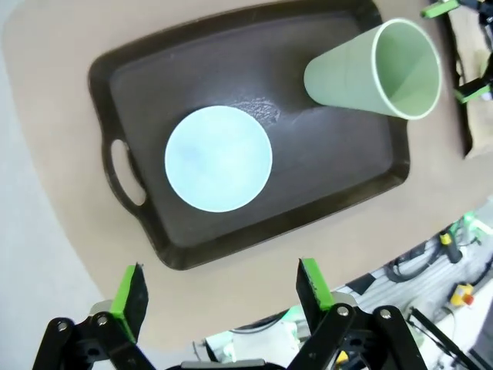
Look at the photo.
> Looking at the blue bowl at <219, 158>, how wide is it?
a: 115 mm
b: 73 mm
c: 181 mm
a
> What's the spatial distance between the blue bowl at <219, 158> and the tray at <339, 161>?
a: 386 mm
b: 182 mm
b
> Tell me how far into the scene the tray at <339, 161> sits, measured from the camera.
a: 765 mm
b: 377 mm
b
